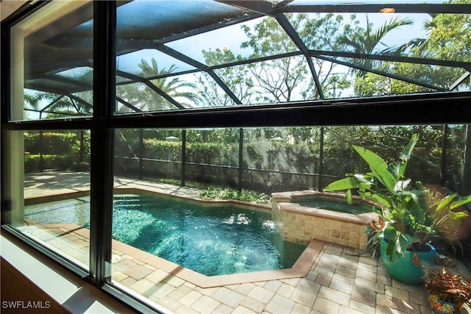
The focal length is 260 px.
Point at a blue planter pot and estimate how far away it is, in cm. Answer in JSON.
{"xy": [408, 265], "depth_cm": 294.9}
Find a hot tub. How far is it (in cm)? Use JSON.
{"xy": [319, 218], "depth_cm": 439.4}
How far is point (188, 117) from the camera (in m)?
2.112
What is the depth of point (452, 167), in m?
2.076
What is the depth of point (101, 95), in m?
2.479
